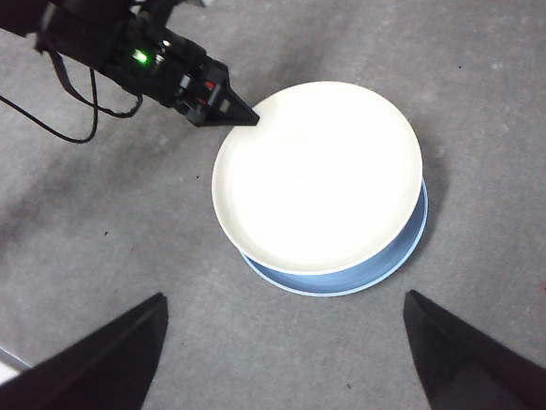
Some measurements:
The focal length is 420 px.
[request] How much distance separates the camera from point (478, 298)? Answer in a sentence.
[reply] Relative to the camera, point (478, 298) sits at a depth of 373 mm.
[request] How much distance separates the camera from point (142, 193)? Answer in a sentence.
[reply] Relative to the camera, point (142, 193) sits at a depth of 508 mm.
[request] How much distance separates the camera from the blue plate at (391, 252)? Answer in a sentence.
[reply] Relative to the camera, the blue plate at (391, 252) sits at a depth of 391 mm.
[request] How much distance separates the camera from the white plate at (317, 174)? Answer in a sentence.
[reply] Relative to the camera, the white plate at (317, 174) sits at a depth of 421 mm.
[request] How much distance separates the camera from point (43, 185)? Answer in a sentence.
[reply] Relative to the camera, point (43, 185) sits at a depth of 549 mm.
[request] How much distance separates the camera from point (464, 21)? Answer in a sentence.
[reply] Relative to the camera, point (464, 21) sits at a depth of 535 mm.
